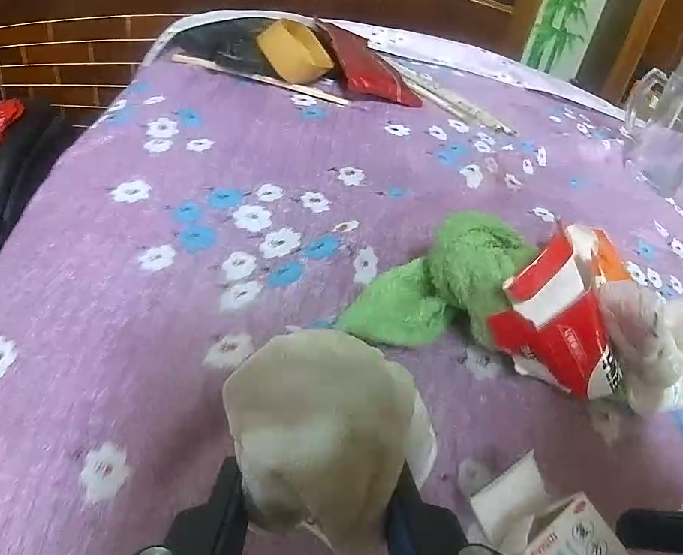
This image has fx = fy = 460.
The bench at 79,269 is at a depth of 8.8 inches.
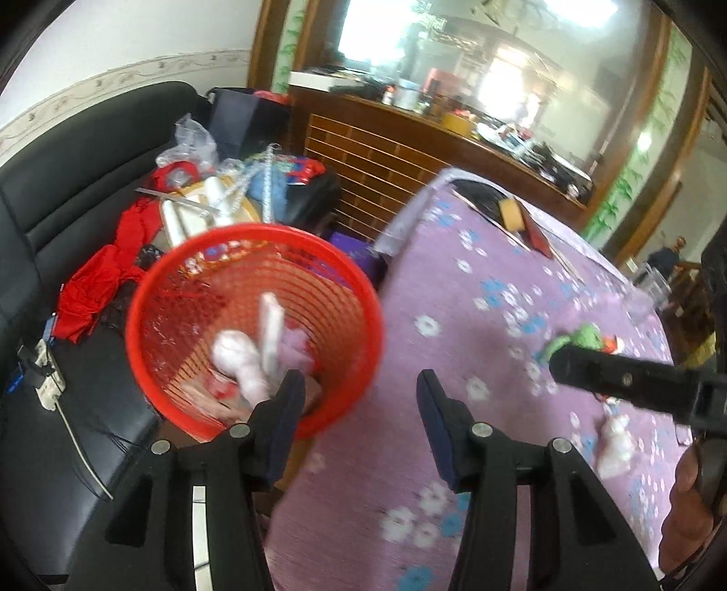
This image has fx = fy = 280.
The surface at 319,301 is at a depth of 11.4 inches.
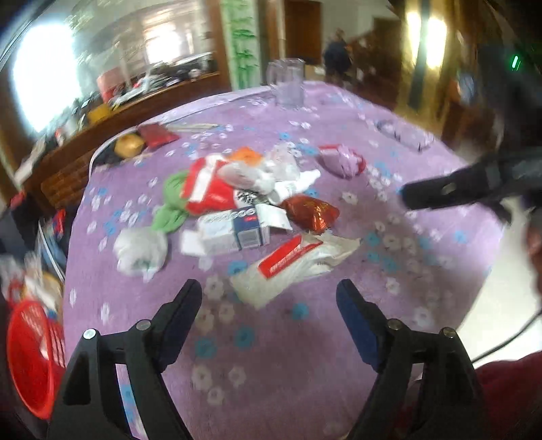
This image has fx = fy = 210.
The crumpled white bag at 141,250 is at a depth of 7.6 inches.
